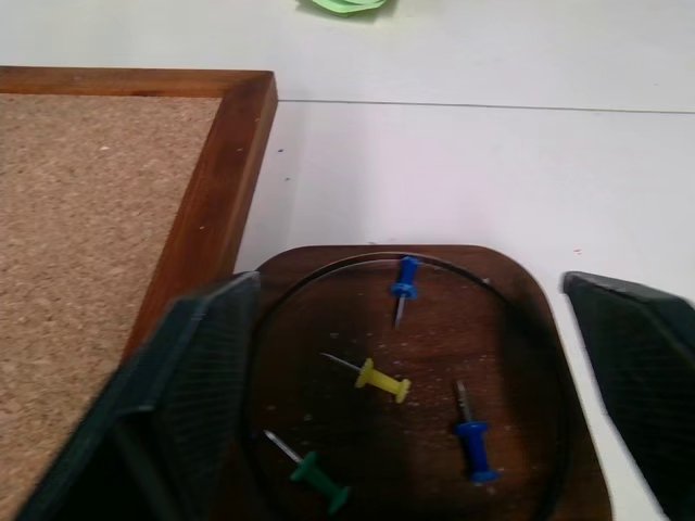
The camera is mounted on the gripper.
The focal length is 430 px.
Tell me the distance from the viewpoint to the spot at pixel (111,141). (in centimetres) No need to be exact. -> The camera sees the spot at pixel (111,141) at a depth of 19 cm.
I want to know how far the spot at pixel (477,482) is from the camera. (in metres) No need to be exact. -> The z-distance from the camera to the spot at pixel (477,482) is 0.11 m.
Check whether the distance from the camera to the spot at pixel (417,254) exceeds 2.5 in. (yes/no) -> yes
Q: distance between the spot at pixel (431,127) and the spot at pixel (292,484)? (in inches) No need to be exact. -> The distance of the spot at pixel (431,127) from the spot at pixel (292,484) is about 7 in.
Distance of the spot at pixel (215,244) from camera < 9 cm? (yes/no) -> no
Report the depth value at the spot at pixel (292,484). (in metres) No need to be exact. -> Looking through the camera, the spot at pixel (292,484) is about 0.11 m away.
